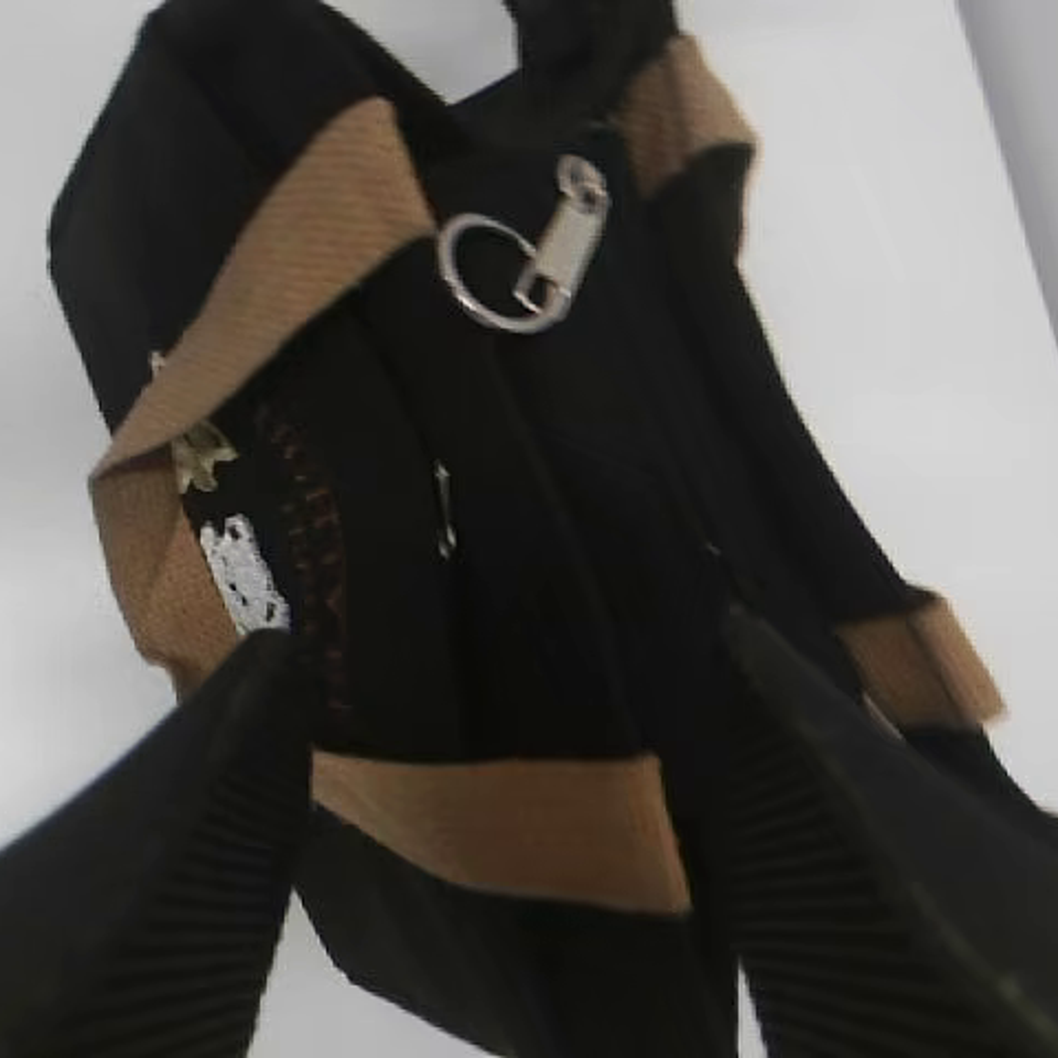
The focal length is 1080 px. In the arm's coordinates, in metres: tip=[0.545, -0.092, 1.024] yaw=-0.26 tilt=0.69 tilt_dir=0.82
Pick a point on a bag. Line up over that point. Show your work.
Bag: at (461, 446)
Going straight down, the gripper lands at: (220, 690)
Offset right in the image ≈ 0.022 m
Offset up in the image ≈ 0.047 m
Image right, in the arm's axes = (cos(yaw), sin(yaw)) = (cos(-0.26), sin(-0.26)) = (0.966, -0.257)
Image up, in the arm's axes = (-sin(yaw), cos(yaw)) = (0.257, 0.966)
Move = offset right × image right + offset up × image up = 0.022 × (0.966, -0.257) + 0.047 × (0.257, 0.966) = (0.033, 0.040) m
Target = tip + move = (0.545, -0.092) + (0.033, 0.040) = (0.578, -0.052) m
Distance to move = √(0.033² + 0.040²) = 0.052 m
Lined up to begin with (within 0.02 m)? 0.052 ≥ 0.02, so no
